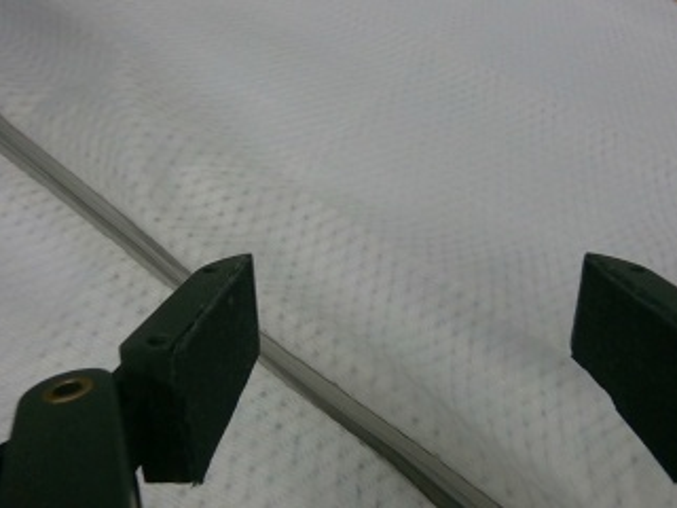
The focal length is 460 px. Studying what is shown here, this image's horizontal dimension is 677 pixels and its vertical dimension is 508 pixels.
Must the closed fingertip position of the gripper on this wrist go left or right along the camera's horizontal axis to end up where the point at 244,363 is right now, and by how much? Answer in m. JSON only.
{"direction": "left", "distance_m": 0.037}

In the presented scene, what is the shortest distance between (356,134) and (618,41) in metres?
0.210

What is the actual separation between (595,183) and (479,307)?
0.326ft

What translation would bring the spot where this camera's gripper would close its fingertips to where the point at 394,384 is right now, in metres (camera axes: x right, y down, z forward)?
(0.000, 0.037, 0.041)

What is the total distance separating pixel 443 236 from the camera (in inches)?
7.50

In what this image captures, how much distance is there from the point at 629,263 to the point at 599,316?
0.040 ft

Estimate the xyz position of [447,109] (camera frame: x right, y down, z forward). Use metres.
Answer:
(0.059, -0.078, 0.241)

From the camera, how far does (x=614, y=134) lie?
0.235 m

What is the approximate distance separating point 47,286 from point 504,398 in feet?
0.539

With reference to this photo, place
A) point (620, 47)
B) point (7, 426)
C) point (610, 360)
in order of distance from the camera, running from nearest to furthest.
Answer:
point (610, 360) < point (7, 426) < point (620, 47)

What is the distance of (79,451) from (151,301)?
0.395 feet

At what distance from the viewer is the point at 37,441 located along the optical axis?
5.6 centimetres

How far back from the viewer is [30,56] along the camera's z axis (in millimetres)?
249

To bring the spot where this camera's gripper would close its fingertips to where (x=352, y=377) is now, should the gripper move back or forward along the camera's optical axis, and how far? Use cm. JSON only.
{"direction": "forward", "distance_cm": 4.2}

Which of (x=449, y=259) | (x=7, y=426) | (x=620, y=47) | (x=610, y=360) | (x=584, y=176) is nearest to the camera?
(x=610, y=360)

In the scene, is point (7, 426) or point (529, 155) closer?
point (7, 426)

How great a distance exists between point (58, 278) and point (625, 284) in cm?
18.0

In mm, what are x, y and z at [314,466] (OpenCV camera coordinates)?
(-7, 62, 136)

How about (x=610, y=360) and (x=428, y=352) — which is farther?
(x=428, y=352)

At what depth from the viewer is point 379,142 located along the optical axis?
22.4cm

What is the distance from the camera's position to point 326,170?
211 mm

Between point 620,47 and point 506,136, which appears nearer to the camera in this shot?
point 506,136

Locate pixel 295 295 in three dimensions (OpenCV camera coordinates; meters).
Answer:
(-0.015, 0.015, 0.172)

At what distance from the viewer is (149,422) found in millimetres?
68

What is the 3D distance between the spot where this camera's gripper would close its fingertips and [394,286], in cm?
6.4

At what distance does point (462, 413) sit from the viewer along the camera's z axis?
147mm

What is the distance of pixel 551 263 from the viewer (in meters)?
0.184
